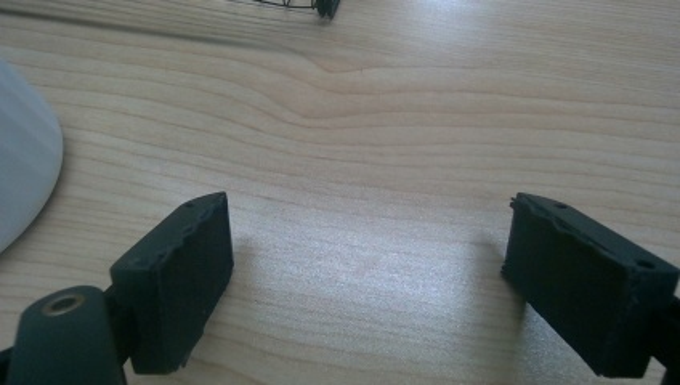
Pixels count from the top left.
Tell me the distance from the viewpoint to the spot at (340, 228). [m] The camera is 0.109 metres from the spot at (340, 228).
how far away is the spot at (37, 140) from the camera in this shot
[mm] About 106 millimetres from the camera.
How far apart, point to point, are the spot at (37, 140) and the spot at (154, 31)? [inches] It comes to 2.9 inches.
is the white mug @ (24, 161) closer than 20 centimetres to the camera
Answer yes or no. yes
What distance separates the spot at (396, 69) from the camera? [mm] Roughly 142 millimetres.
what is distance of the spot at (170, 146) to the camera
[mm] I'd estimate 124 millimetres.
